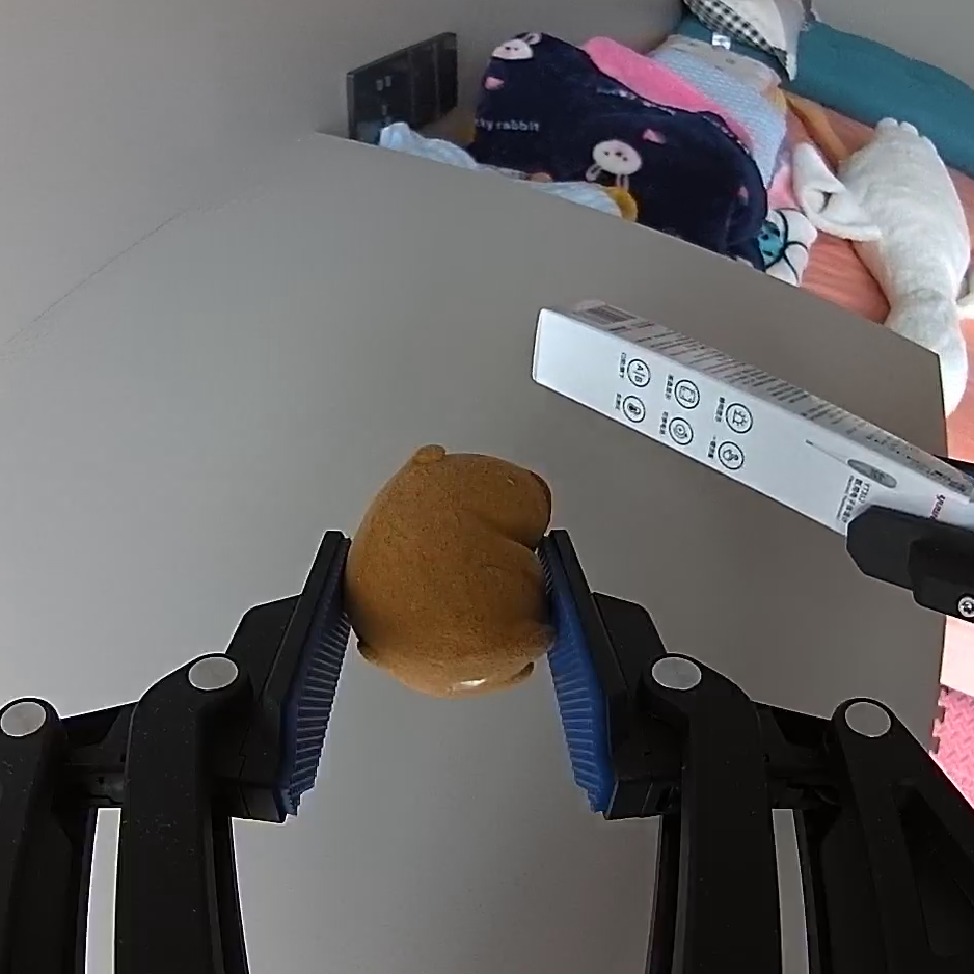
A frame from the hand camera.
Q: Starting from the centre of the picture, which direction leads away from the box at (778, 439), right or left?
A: Left
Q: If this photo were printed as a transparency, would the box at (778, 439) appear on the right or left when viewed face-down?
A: Left
